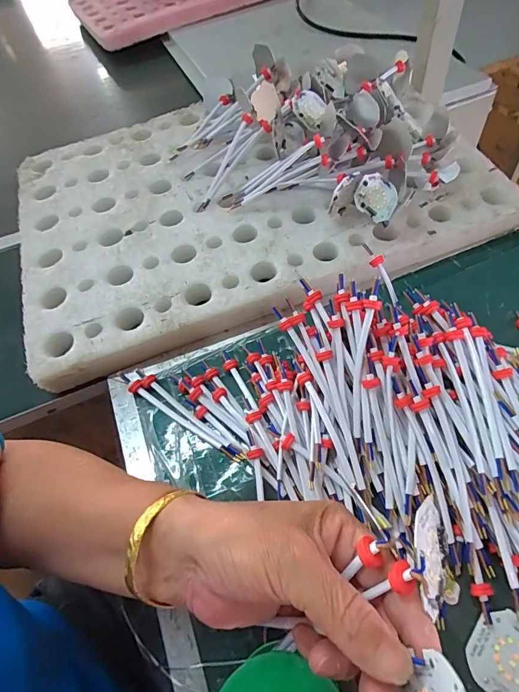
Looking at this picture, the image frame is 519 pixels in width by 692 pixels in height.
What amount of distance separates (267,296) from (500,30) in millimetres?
753

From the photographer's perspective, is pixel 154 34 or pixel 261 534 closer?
pixel 261 534

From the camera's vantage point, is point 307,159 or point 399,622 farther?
point 307,159

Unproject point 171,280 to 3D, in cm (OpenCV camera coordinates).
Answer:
(-8.9, -6.8, 40.6)

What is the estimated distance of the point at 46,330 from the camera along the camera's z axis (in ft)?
1.31

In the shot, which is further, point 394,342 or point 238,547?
point 394,342

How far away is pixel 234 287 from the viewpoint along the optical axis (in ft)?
1.29

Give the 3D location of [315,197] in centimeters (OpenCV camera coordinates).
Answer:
(6.4, -17.1, 44.1)

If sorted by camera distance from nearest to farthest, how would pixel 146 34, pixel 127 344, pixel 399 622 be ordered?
pixel 399 622 → pixel 127 344 → pixel 146 34

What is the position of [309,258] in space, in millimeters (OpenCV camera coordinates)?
(52, -92, 404)

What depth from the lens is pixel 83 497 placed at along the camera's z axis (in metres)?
0.25

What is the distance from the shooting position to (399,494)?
28.1 cm

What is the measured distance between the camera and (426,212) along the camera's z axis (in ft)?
1.39

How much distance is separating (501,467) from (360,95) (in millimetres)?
412

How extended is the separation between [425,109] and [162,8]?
70.2 centimetres

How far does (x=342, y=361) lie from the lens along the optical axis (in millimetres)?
303

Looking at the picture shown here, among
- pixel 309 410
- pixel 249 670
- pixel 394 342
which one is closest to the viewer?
pixel 249 670

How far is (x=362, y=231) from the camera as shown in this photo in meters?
0.42

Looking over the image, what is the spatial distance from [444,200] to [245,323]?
267 millimetres

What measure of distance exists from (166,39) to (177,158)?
21.90 inches

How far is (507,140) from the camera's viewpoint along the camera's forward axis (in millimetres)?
1831

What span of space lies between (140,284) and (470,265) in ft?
1.17

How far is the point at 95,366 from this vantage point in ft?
1.25
